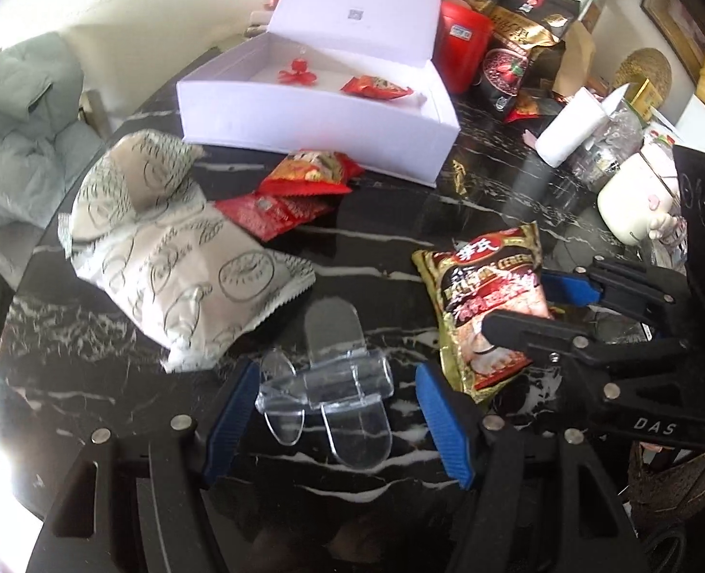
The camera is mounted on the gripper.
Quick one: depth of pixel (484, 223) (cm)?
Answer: It's roughly 22.3 cm from the lens.
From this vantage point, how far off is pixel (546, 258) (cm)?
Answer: The depth is 22.3 cm.
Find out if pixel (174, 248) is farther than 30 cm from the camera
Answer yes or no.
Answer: no
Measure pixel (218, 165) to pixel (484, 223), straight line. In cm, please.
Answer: Roughly 21.8 cm.
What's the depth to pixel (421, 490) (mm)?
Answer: Its depth is about 117 mm.
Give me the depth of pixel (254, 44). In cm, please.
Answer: The depth is 25.3 cm.
